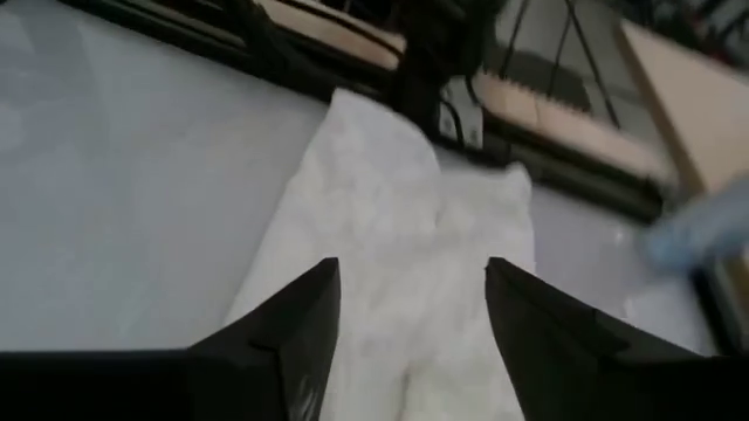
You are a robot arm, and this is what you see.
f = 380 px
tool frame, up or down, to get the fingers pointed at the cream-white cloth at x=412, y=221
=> down
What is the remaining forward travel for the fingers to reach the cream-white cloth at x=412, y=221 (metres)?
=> approximately 0.198 metres
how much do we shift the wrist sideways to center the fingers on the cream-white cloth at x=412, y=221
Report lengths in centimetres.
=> right 2.0 centimetres
